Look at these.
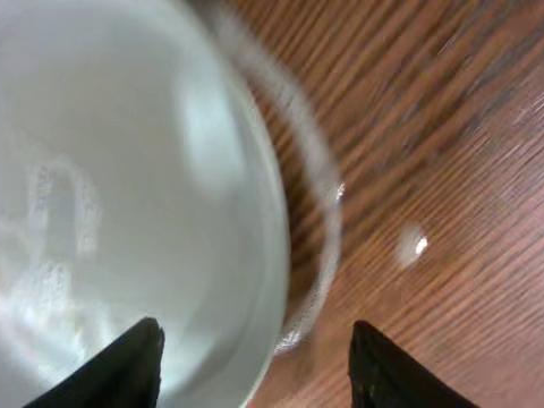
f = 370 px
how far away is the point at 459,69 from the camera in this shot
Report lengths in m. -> 0.094
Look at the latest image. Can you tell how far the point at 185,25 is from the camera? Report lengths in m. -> 0.097
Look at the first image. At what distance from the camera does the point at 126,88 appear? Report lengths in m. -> 0.103
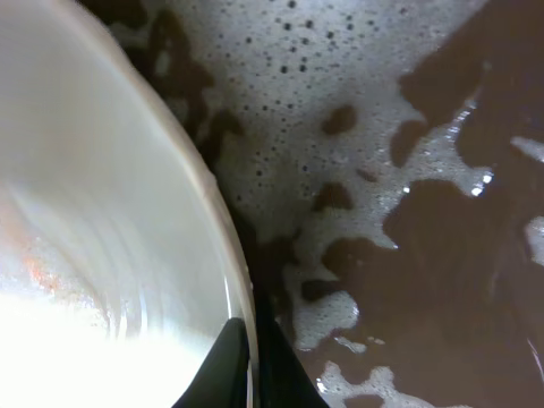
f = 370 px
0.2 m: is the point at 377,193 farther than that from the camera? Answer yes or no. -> No.
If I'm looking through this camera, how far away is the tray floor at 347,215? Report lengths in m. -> 0.081
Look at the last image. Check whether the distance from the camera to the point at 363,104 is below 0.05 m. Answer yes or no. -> No.
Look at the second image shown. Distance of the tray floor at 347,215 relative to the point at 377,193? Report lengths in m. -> 0.008
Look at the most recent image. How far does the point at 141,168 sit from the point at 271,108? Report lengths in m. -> 0.034
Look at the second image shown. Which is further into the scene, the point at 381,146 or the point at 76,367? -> point at 76,367
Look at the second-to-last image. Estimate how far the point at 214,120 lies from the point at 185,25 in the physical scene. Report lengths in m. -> 0.026
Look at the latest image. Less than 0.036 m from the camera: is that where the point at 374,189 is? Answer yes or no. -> No.
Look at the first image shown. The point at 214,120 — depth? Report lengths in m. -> 0.103
